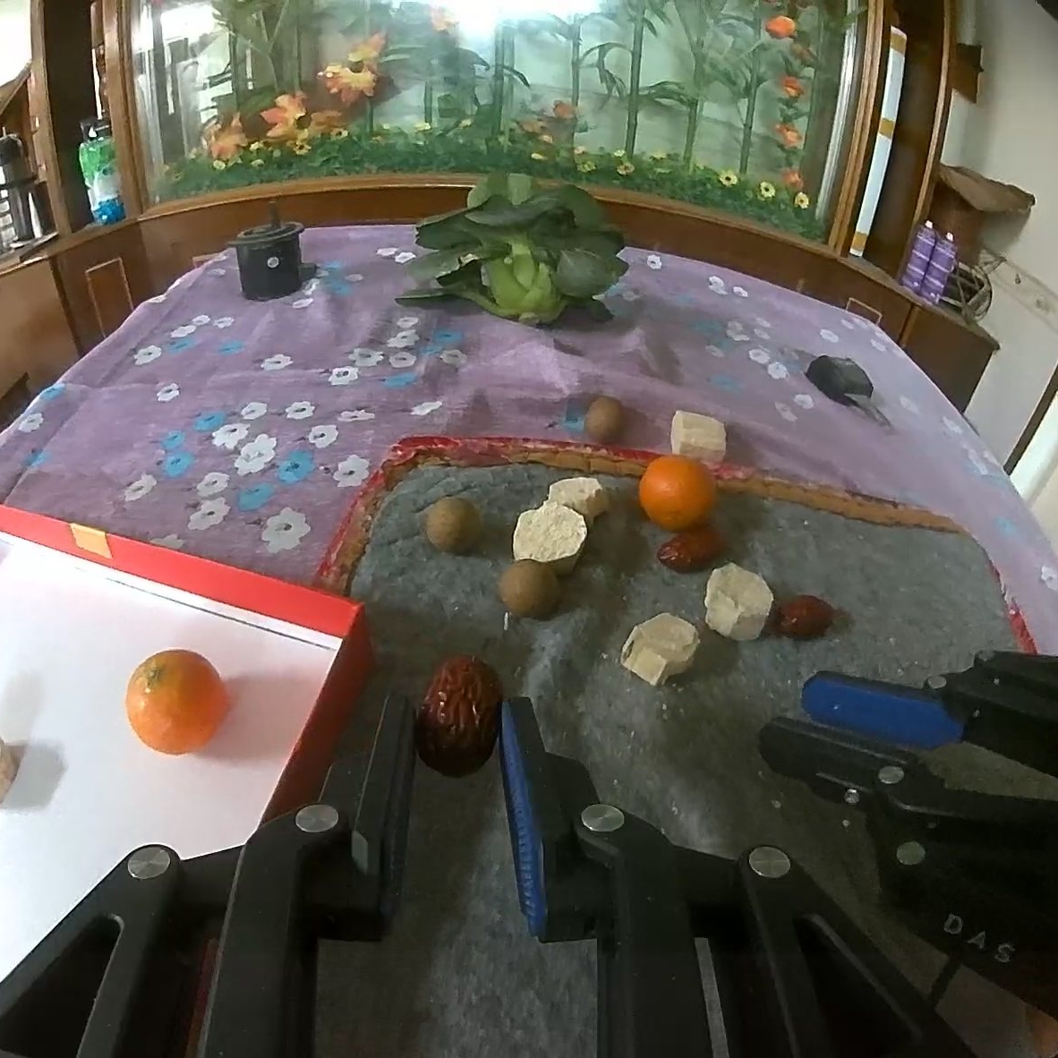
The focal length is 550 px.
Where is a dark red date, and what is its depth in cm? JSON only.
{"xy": [458, 728], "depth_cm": 12.1}
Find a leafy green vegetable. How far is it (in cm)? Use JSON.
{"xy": [521, 251], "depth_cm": 35.2}
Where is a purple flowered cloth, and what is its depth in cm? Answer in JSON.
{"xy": [247, 394], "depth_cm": 32.2}
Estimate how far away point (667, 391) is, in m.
0.29
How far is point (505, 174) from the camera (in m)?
0.34
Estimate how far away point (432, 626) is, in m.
0.20
